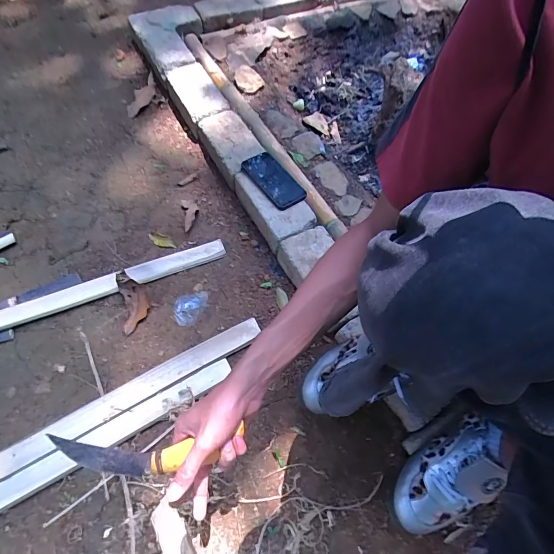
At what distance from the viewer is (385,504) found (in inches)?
22.45

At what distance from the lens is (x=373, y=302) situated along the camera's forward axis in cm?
22.7

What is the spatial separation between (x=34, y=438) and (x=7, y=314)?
0.250m

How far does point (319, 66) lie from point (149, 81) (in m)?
0.571

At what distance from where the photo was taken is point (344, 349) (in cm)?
59.6

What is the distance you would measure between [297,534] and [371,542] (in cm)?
11.4

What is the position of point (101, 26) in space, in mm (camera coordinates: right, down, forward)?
(-605, -864, 1237)

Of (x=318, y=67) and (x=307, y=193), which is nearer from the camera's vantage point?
(x=307, y=193)

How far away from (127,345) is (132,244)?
237mm

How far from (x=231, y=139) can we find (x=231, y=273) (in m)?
0.335

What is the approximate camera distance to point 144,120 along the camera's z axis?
100.6cm

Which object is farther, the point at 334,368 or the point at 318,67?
the point at 318,67

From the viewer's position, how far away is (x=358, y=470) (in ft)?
1.925

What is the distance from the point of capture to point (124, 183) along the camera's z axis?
2.917ft

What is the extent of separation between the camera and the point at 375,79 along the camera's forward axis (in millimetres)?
1215

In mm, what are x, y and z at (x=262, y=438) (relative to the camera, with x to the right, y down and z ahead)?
(-25, 278, 616)

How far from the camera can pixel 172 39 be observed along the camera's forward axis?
1.055 meters

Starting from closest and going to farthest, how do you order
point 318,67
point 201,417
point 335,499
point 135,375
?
point 201,417, point 335,499, point 135,375, point 318,67

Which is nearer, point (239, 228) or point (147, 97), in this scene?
point (239, 228)

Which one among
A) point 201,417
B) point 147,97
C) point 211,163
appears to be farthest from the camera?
point 147,97

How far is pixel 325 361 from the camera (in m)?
0.589

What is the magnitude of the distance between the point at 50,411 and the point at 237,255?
0.455m

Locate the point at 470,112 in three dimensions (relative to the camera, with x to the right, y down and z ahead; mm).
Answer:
(144, -123, 268)
